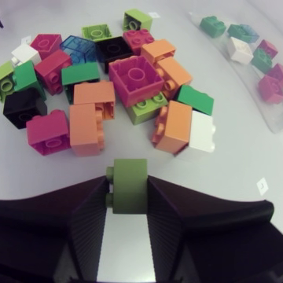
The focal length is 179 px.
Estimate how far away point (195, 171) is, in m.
0.148
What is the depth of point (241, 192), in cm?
14.3
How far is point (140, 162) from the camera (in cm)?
9.8
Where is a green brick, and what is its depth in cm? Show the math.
Pixel: (129, 175)
Endpoints: (126, 158), (126, 214)
Span in pixels = 214 - 158 = 56 px
Physical span ≈ 3.1 cm
Depth = focal length * physical span / span in pixels = 179 * 3.1 / 56 = 9.9 cm
